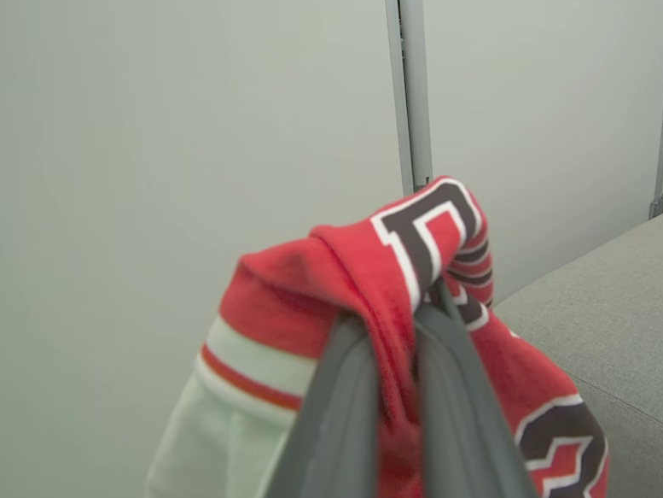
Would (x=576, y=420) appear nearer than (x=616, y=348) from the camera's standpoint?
Yes

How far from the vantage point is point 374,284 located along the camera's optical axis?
3.13 inches

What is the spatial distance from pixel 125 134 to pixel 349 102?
1.059 ft

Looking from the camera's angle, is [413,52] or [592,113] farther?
[592,113]

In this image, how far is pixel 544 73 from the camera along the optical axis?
0.878m

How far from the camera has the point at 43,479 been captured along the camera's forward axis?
2.000 feet

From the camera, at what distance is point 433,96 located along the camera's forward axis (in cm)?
75.6

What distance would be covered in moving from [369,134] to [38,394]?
58.1cm

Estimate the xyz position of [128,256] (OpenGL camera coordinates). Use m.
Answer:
(-0.256, -0.008, -0.591)

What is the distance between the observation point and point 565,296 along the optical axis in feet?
1.915

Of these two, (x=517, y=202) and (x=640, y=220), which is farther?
(x=640, y=220)

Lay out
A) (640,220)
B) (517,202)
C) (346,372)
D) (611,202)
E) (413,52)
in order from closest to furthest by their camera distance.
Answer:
(346,372), (413,52), (517,202), (611,202), (640,220)

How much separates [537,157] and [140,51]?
32.98 inches

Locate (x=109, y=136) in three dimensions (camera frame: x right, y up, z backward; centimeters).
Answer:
(-26.2, 13.7, -54.5)

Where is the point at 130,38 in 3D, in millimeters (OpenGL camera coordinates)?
(-236, 252, -526)

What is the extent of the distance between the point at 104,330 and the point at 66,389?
8.6 cm

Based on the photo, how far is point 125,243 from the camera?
58.5 centimetres

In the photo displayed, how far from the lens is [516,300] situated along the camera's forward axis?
0.635 meters

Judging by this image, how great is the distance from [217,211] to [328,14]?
0.340 metres

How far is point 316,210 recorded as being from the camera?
70.3cm

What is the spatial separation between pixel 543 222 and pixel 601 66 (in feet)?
1.484

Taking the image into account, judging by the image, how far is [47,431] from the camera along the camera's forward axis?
59.9cm

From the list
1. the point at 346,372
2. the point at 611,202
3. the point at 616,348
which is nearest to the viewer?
the point at 346,372
